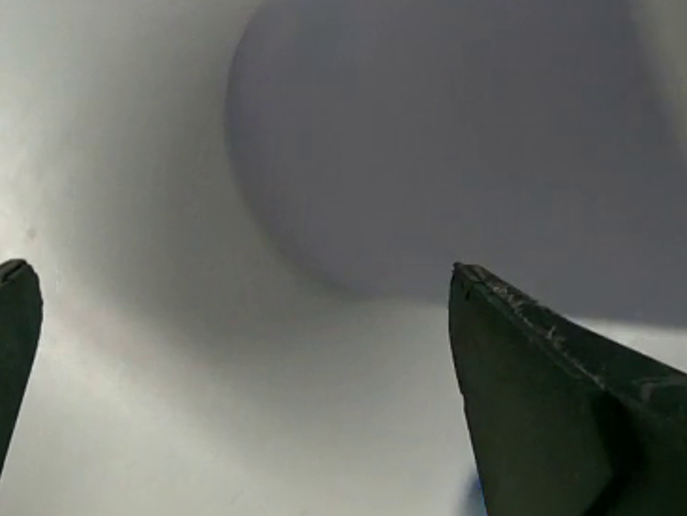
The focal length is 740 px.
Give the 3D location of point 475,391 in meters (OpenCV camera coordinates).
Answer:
(0.023, 0.023, 0.134)

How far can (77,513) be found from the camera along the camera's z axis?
0.322 meters

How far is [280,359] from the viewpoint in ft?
1.268

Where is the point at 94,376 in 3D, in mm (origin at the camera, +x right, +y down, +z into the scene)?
(-113, 54, 329)

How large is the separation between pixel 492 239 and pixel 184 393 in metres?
0.177

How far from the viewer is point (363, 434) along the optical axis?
1.361 feet

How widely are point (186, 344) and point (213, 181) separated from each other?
82 millimetres

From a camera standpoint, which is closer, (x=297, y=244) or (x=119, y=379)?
(x=119, y=379)

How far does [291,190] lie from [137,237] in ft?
0.255

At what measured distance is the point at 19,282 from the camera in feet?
0.438

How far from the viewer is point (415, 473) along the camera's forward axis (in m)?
0.435

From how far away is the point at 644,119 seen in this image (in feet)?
0.572

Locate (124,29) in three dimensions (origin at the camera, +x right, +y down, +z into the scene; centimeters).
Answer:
(-10.7, -11.2, 34.5)

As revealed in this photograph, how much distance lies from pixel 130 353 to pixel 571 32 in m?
0.242

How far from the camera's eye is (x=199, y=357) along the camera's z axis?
36.0 cm

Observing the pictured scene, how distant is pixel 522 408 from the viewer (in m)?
0.111

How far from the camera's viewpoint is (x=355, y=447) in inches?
16.17

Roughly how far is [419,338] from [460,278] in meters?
0.302

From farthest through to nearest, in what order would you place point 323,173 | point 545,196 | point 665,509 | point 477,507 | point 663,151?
1. point 477,507
2. point 323,173
3. point 545,196
4. point 663,151
5. point 665,509

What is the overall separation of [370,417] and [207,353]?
0.107 meters

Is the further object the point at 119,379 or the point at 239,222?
the point at 239,222

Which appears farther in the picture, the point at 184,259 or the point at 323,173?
the point at 184,259

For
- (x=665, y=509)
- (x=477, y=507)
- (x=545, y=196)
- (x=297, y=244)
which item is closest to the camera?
(x=665, y=509)
